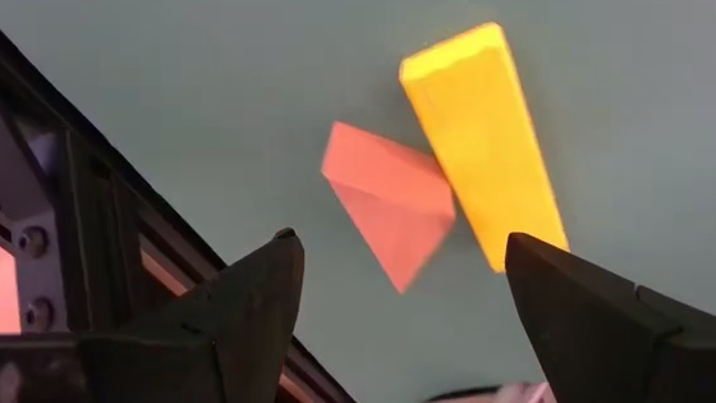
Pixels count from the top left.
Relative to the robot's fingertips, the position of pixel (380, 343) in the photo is lower.
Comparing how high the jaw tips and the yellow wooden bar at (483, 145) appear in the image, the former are lower.
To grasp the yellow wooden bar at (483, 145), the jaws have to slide right.
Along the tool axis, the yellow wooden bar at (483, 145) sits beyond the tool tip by 2.6 centimeters.
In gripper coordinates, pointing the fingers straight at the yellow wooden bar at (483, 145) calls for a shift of 2.5 centimeters right and 2.1 centimeters up.
